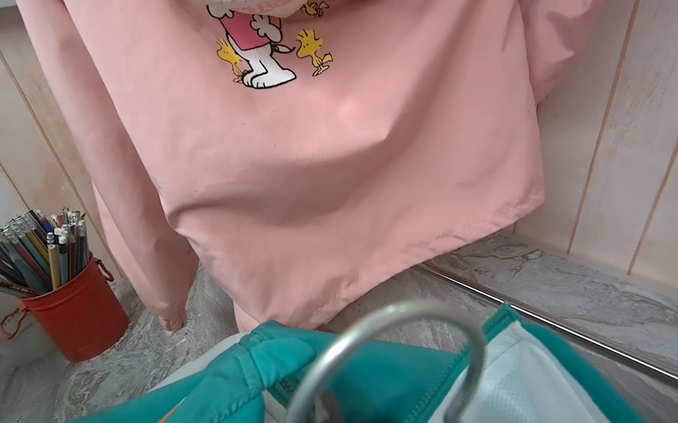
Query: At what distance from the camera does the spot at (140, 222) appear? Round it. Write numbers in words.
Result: thirty centimetres
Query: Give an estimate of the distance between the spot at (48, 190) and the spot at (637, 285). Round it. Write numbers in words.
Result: eighty-six centimetres
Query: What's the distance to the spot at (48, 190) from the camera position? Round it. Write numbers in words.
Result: fifty-four centimetres
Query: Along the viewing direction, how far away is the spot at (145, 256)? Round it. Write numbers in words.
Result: thirty-one centimetres
